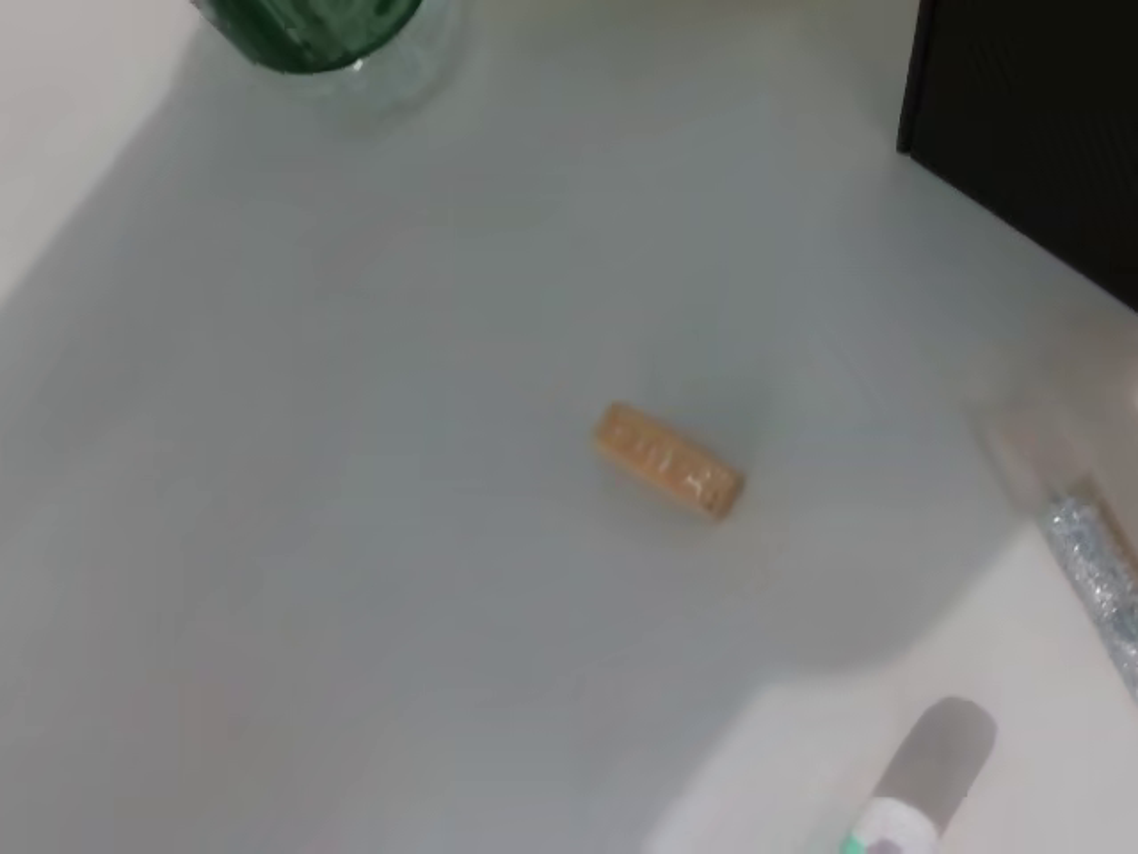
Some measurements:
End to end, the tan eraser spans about three centimetres.
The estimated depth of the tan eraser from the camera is twenty-three centimetres.
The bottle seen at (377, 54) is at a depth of twenty-five centimetres.
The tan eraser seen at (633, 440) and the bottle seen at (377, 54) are eleven centimetres apart.
